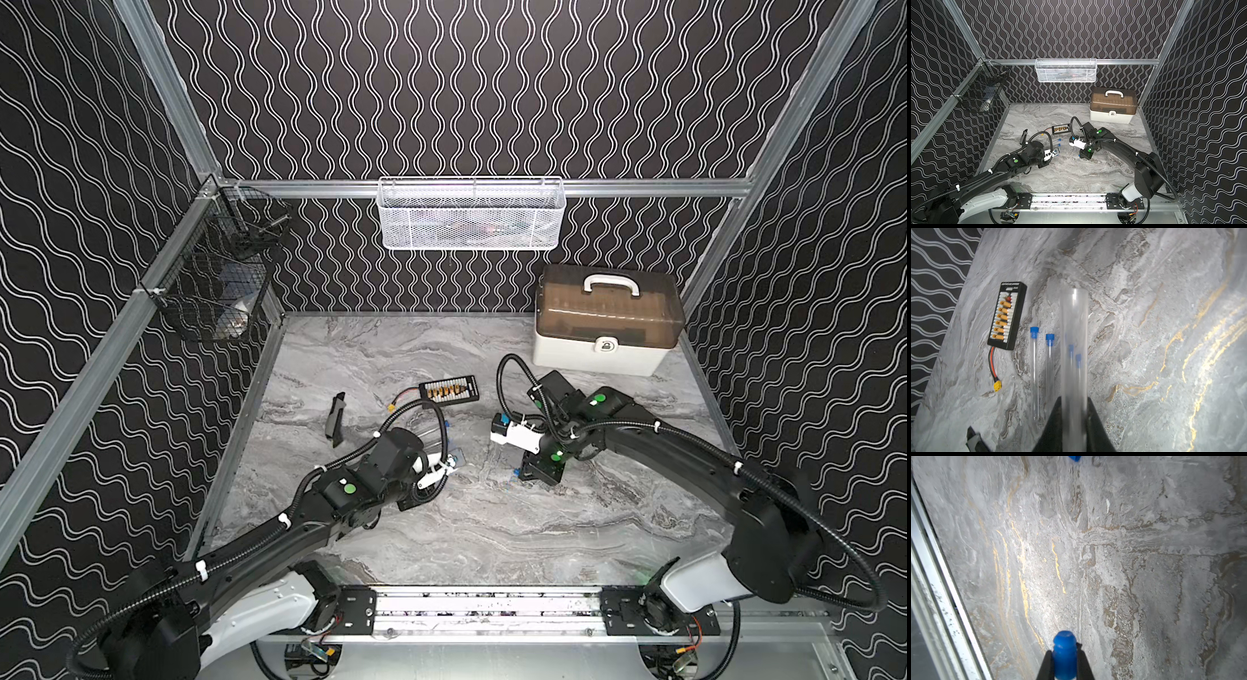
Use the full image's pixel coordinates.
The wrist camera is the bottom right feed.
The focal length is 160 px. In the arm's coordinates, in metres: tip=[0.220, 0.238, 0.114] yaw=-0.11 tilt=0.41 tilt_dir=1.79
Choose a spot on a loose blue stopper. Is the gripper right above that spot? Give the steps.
Loose blue stopper: pixel (1064, 659)
Where the gripper would land: (1070, 661)
Offset right in the image ~ -0.002 m
Offset up in the image ~ 0.008 m
Image right, in the arm's axes = (cos(yaw), sin(yaw)) = (cos(-0.11), sin(-0.11)) = (0.994, -0.110)
Image up, in the arm's axes = (-sin(yaw), cos(yaw)) = (0.110, 0.994)
Move = offset right * image right + offset up * image up = -0.002 * (0.994, -0.110) + 0.008 * (0.110, 0.994) = (-0.001, 0.008) m
New position = tip + move = (0.220, 0.238) + (-0.001, 0.008) = (0.219, 0.246) m
Length of the move = sqrt((-0.001)**2 + 0.008**2) = 0.008 m
Lined up (within 0.02 m)? 0.008 < 0.02, so yes
